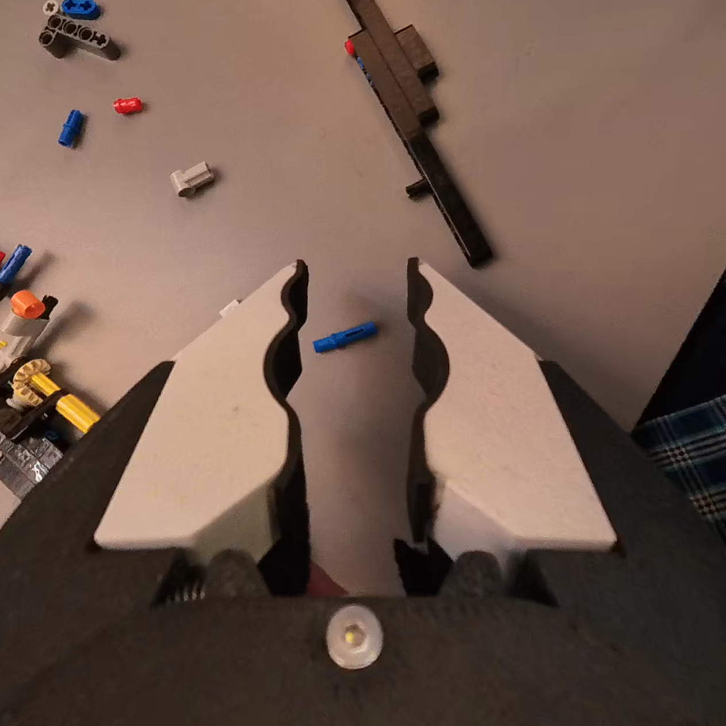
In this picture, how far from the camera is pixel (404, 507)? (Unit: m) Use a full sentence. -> The depth of pixel (404, 507) is 0.169 meters.
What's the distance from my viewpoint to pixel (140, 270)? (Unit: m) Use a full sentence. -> The camera's distance to pixel (140, 270) comes out to 0.181 meters.
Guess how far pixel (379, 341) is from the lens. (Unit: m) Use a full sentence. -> Pixel (379, 341) lies at roughly 0.171 meters from the camera.
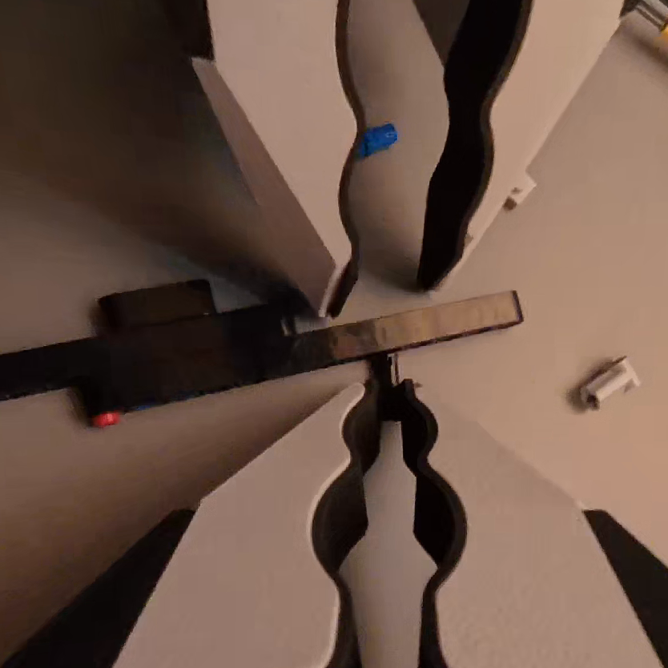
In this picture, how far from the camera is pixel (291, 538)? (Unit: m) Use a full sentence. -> The depth of pixel (291, 538) is 0.086 meters.
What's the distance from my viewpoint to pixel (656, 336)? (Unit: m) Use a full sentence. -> The camera's distance to pixel (656, 336) comes out to 0.173 meters.
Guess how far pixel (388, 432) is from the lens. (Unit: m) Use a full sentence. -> Pixel (388, 432) lies at roughly 0.152 meters from the camera.
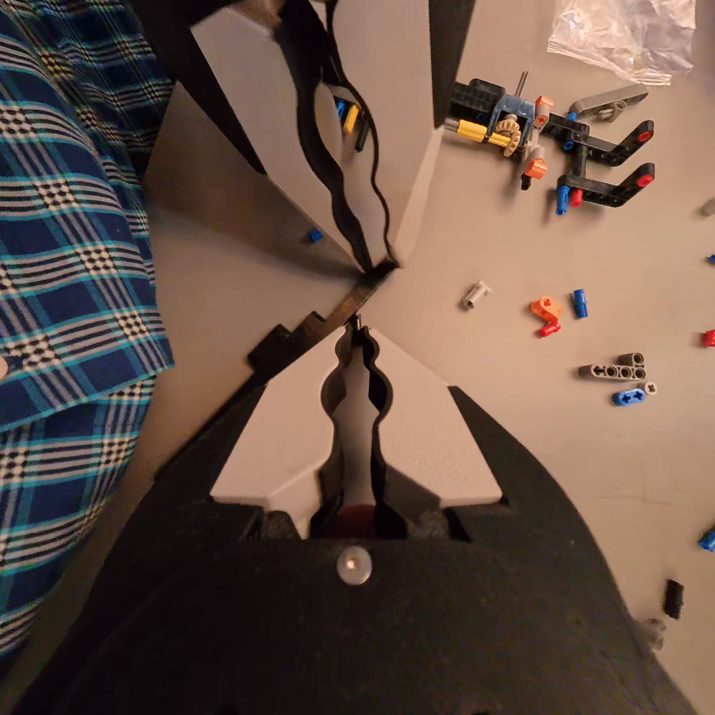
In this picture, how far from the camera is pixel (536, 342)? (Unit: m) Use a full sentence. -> The depth of pixel (536, 342) is 0.165 meters.
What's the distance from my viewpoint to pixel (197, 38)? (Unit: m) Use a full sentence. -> The camera's distance to pixel (197, 38) comes out to 0.086 meters.
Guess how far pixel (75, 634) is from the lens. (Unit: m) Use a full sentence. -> Pixel (75, 634) lies at roughly 0.045 meters from the camera.
